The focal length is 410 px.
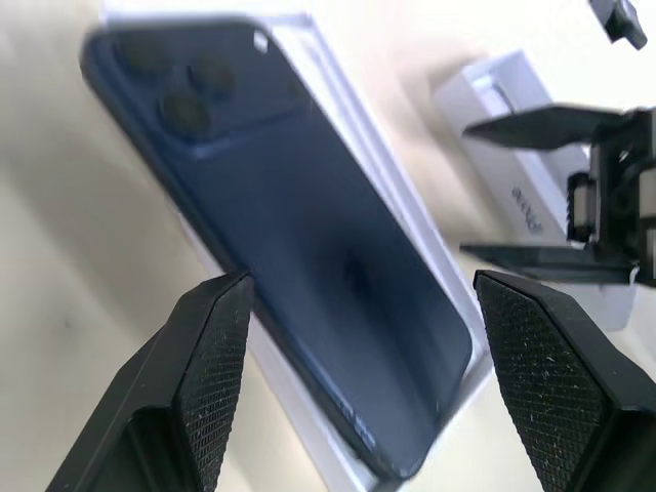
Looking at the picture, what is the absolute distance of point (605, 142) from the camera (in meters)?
0.178

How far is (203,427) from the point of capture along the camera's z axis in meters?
0.067

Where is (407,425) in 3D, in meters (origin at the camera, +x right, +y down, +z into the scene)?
(0.024, 0.055, 0.123)

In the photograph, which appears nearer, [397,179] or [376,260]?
[376,260]

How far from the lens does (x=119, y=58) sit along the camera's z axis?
11.4cm

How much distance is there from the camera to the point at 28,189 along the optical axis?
12.6 centimetres

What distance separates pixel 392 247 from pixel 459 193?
10.8cm

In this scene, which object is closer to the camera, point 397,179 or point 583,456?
point 583,456

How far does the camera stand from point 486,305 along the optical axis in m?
0.098

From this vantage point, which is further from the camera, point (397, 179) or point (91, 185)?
point (397, 179)

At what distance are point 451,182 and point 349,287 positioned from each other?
0.141m

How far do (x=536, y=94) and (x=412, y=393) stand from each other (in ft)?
0.897

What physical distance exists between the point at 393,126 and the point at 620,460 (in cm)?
20.2

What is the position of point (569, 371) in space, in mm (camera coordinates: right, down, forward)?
(40, 20, 65)

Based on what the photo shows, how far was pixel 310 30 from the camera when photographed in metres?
0.208

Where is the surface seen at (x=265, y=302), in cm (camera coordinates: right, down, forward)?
(-1.7, 1.6, 11.4)

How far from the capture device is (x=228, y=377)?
0.272 ft

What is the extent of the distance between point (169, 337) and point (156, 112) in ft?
0.247

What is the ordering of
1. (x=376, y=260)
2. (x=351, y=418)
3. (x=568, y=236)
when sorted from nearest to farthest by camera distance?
(x=351, y=418)
(x=376, y=260)
(x=568, y=236)

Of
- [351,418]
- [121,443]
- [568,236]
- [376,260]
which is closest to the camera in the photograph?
[121,443]

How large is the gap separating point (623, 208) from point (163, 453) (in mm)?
191

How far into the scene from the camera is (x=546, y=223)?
0.811ft

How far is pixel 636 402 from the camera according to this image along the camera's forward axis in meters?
0.056
